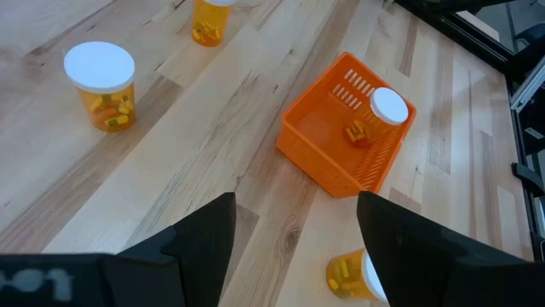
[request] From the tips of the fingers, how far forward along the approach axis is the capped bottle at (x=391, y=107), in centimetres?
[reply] About 19.9cm, forward only.
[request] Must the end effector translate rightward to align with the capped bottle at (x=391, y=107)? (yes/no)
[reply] yes
